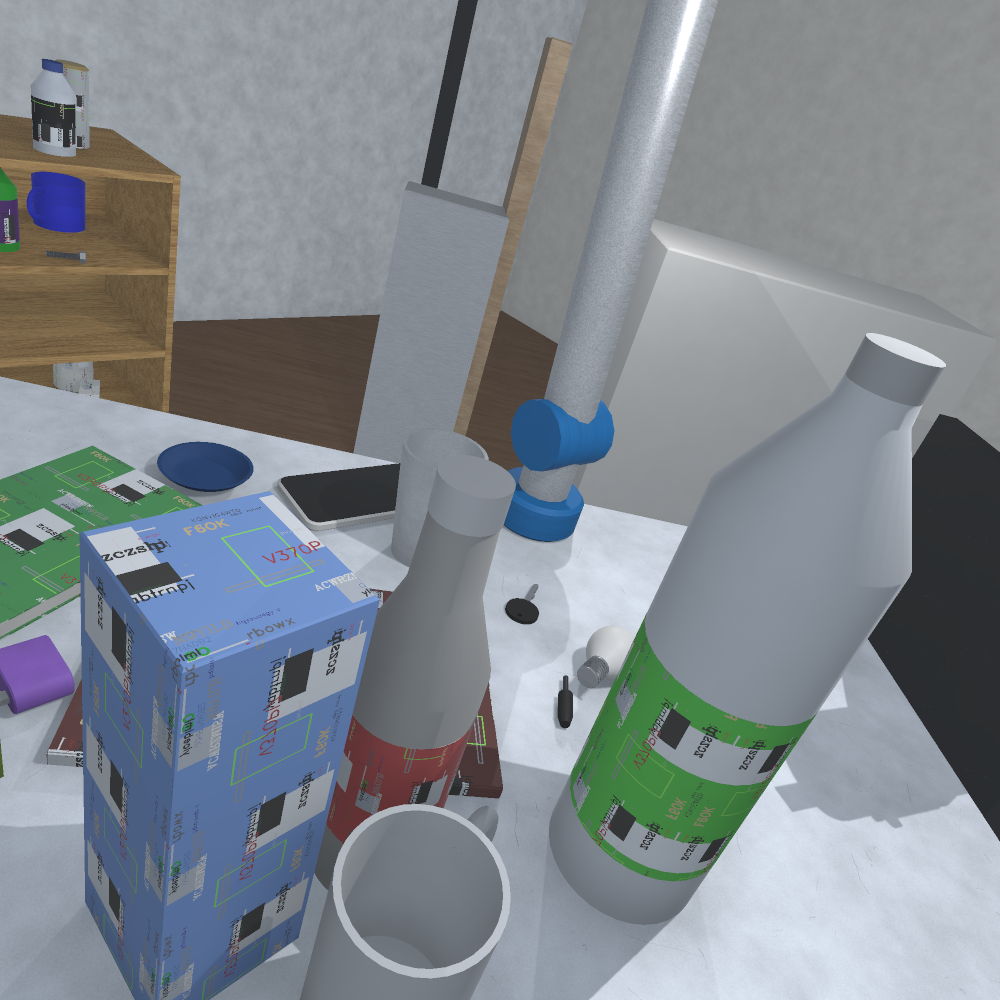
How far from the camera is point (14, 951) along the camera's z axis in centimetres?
31.8

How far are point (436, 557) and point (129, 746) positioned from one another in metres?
0.119

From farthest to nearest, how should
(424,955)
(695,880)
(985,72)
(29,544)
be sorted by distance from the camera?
1. (985,72)
2. (29,544)
3. (695,880)
4. (424,955)

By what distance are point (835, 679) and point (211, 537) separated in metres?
0.256

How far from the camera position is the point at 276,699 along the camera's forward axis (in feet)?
0.786

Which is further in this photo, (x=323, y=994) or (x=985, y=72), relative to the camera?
(x=985, y=72)

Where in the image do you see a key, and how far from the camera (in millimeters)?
(523, 608), 598 millimeters

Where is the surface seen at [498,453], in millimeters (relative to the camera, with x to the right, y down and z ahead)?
(-5, -167, 2740)

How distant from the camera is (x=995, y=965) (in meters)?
0.441

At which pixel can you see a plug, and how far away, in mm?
[565, 704], 512 mm

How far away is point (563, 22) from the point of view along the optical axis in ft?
11.291

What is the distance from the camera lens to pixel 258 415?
2.510 m

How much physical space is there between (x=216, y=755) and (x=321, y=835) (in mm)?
99

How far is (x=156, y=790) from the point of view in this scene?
0.239m

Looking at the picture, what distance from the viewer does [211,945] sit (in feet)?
0.974

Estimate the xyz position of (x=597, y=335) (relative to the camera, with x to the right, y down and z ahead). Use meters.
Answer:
(0.078, -0.132, 0.614)

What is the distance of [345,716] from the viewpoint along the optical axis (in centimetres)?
27.5

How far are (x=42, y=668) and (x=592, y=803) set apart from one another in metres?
0.305

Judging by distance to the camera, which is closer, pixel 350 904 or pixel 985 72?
pixel 350 904
